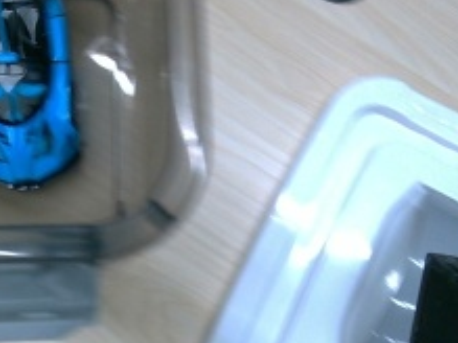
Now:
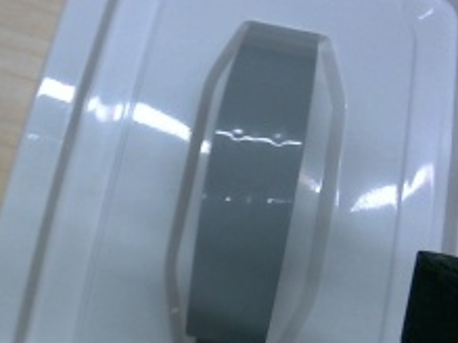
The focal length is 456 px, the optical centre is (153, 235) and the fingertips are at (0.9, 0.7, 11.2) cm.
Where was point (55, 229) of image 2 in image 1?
[278, 280]
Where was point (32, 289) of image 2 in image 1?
[258, 312]
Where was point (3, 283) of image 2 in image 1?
[242, 304]
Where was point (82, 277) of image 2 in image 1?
[288, 314]
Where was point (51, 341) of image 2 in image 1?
out of view
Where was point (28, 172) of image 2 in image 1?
[268, 240]
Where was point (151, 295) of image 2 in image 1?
[327, 338]
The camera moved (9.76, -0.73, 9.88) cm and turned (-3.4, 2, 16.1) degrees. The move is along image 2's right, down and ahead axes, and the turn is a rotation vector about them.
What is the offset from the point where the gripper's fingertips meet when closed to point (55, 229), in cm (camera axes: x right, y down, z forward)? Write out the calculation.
Same point in image 1: (278, 280)
Lens distortion: small
Corrected for the turn = (278, 280) rotated by (3.4, -2, -16.1) degrees = (265, 219)
Parallax in x = 265 − 55 = 210 px
Pixels from centre = 265 − 153 = 112 px
Depth = (focal length × move right − pixels from centre × move ahead) / parallax = (456 × 9.76 − 112 × 9.88) / 210 = (4450.56 − 1106.56) / 210 = 3344 / 210 = 15.9 cm
Right of the camera = (x − centre x) × depth / focal length = (55 − 153) × 15.9 / 456 = -3.4 cm
Down from the camera = (y − centre y) × depth / focal length = (229 − 235) × 15.9 / 456 = -0.2 cm
From the fingertips = (right, down, depth) − fingertips = (-3.4, -0.2, 15.9) − (0.9, 0.7, 11.2) = (-4.3, -0.9, 4.7) cm
Between the fingers? no
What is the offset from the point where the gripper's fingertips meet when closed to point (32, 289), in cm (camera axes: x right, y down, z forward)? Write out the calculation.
Same point in image 1: (258, 312)
Lens distortion: small
Corrected for the turn = (258, 312) rotated by (3.4, -2, -16.1) degrees = (254, 255)
Parallax in x = 254 − 32 = 222 px
Pixels from centre = 254 − 153 = 101 px
Depth = (focal length × move right − pixels from centre × move ahead) / parallax = (456 × 9.76 − 101 × 9.88) / 222 = (4450.56 − 997.88) / 222 = 3452.68 / 222 = 15.6 cm
Right of the camera = (x − centre x) × depth / focal length = (32 − 153) × 15.6 / 456 = -4.1 cm
Down from the camera = (y − centre y) × depth / focal length = (289 − 235) × 15.6 / 456 = 1.8 cm
From the fingertips = (right, down, depth) − fingertips = (-4.1, 1.8, 15.6) − (0.9, 0.7, 11.2) = (-5.0, 1.1, 4.4) cm
Between the fingers? no
